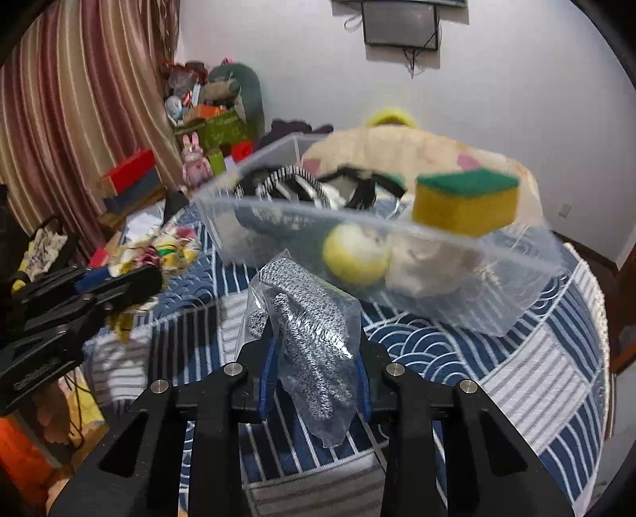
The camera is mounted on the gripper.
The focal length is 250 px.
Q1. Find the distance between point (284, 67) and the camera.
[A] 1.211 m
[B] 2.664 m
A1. A

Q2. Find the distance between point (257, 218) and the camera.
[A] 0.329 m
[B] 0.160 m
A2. B

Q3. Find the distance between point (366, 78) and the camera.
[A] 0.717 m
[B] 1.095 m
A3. B

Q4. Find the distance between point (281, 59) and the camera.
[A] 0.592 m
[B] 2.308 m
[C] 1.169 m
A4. C

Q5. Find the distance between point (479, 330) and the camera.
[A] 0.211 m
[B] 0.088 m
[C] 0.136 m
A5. C

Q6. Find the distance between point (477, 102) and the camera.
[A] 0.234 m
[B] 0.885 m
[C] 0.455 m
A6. B

